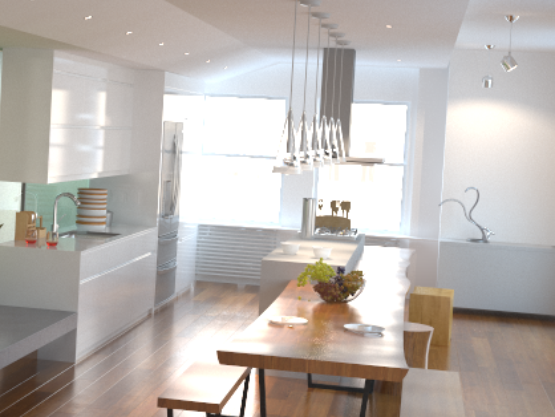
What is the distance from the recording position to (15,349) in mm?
7153

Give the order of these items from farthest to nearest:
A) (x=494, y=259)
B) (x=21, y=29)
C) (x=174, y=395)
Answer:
(x=494, y=259), (x=21, y=29), (x=174, y=395)

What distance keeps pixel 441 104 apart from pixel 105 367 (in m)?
5.95

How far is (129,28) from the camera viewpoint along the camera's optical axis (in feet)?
25.7

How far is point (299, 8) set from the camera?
289 inches

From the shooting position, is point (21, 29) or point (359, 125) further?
point (359, 125)

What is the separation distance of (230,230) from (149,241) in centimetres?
290

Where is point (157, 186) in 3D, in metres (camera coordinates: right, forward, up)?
(-1.12, 10.91, 0.20)

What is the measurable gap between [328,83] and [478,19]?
1.73m

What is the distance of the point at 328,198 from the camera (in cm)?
1343

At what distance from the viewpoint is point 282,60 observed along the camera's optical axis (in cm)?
1275

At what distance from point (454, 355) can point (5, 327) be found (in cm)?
396

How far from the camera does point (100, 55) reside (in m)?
8.85

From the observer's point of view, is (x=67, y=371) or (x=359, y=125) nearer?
(x=67, y=371)

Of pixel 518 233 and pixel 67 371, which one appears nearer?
pixel 67 371

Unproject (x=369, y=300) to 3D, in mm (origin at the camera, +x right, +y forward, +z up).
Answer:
(582, 7679, -588)

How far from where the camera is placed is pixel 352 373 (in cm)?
554

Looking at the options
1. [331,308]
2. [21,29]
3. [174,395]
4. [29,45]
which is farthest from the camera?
[29,45]

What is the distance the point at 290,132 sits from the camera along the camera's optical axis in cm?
618

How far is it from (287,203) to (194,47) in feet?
13.0

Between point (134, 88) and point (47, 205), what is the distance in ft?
5.47

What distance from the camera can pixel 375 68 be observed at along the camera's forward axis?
1319cm

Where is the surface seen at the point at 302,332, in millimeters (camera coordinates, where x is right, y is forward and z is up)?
(124, 6281, -651)
